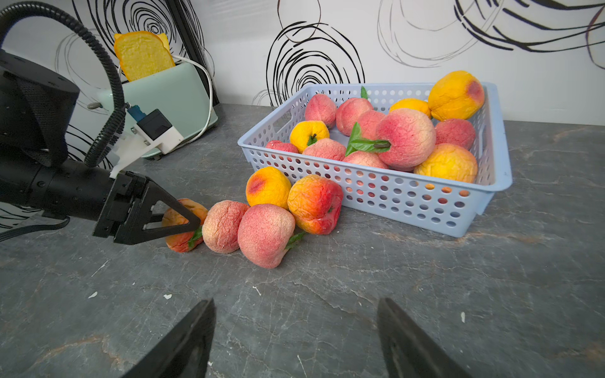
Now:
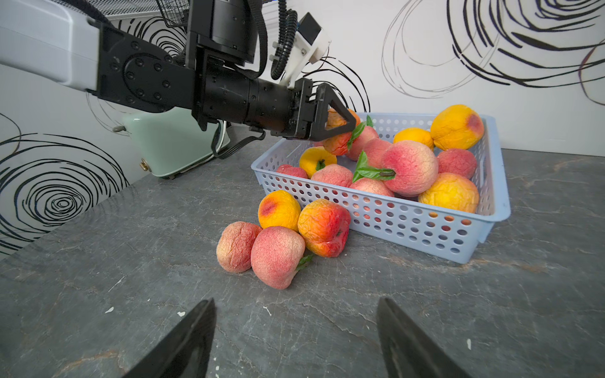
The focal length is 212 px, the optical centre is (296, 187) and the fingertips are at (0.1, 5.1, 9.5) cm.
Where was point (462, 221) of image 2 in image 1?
[460, 193]
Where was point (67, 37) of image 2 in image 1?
out of view
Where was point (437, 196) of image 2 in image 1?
[434, 167]
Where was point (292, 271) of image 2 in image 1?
[282, 249]
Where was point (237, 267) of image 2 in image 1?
[225, 248]
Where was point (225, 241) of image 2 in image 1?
[211, 221]
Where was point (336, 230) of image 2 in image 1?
[327, 206]
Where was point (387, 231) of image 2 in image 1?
[381, 206]
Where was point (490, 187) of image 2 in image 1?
[490, 156]
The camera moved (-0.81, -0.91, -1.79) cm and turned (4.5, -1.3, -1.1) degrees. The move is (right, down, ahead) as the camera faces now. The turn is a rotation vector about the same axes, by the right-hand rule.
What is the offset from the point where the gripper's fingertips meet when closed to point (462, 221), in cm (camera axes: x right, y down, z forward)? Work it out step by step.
Match in image 1: (460, 193)
Lens distortion: small
Without the rotation = (460, 193) rotated by (-4.5, 1.3, 1.1) degrees = (469, 213)
Disparity in y = 213 − 221 = -8 px, too small to triangulate
Depth ≈ 22.3 cm
Right of the camera ≈ 17.6 cm
Down from the camera ≈ 3.3 cm
From the fingertips = (right, down, depth) − fingertips = (17.6, 3.3, 22.3) − (0.1, 5.1, 9.5) = (17.5, -1.8, 12.8) cm
If I closed now, would that point be between the fingertips? no
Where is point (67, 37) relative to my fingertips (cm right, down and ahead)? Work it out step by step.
Match in image 1: out of view, so can't triangulate
Depth ≈ 16.5 cm
Right of the camera ≈ -17.9 cm
Down from the camera ≈ -11.0 cm
From the fingertips = (right, down, depth) − fingertips = (-17.9, -11.0, 16.5) − (0.1, 5.1, 9.5) = (-18.0, -16.1, 7.0) cm
If I closed now, would that point be between the fingertips? no
